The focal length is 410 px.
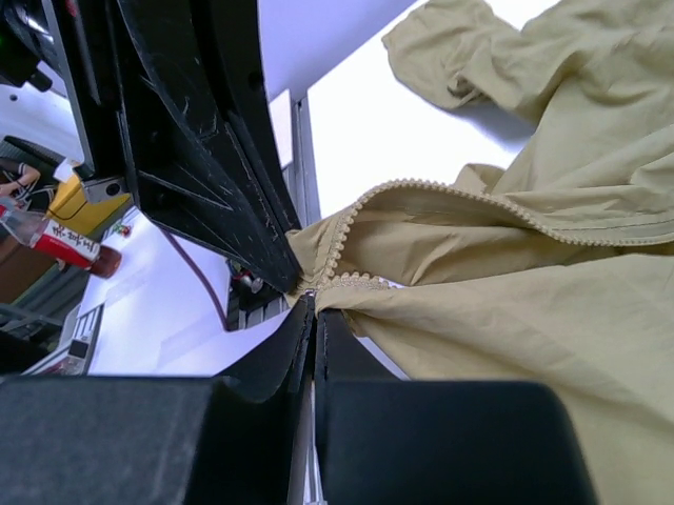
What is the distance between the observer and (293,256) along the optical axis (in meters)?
0.16

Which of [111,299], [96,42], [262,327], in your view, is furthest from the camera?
[111,299]

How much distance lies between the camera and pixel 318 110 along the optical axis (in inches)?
24.28

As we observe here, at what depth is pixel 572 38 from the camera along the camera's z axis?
29.5cm

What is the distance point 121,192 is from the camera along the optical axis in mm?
180

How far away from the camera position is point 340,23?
632mm

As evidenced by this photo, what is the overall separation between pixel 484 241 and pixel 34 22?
0.741 feet

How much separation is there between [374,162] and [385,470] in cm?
46.6

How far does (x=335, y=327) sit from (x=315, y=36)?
2.130 feet

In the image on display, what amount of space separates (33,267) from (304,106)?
454.4 centimetres

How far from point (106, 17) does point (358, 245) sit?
0.395 feet

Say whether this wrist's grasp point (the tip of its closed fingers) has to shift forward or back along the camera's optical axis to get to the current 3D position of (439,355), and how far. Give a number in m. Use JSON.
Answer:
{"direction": "forward", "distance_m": 0.021}

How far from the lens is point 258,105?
6.31 inches

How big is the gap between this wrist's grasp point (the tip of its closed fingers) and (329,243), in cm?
2.7

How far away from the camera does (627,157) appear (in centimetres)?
24.9

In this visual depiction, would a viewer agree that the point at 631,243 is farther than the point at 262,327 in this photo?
No

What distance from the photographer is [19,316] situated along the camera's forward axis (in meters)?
2.93

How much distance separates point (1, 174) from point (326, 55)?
396.0 cm

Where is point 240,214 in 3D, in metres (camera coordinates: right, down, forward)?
(-0.039, -0.018, 0.166)

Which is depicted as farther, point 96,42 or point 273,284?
point 273,284

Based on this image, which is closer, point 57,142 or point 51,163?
point 57,142

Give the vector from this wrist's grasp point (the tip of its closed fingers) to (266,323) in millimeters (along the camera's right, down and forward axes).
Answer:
(-73, 57, 318)

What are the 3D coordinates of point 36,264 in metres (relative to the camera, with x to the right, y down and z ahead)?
(-3.019, 0.060, 4.089)

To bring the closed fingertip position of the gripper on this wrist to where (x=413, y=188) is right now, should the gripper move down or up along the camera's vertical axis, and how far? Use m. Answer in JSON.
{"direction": "up", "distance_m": 0.046}

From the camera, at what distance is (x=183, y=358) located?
0.54 meters

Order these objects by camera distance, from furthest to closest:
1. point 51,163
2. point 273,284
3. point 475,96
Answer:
point 51,163
point 475,96
point 273,284

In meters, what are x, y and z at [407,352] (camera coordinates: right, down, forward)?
(0.027, 0.037, 0.163)
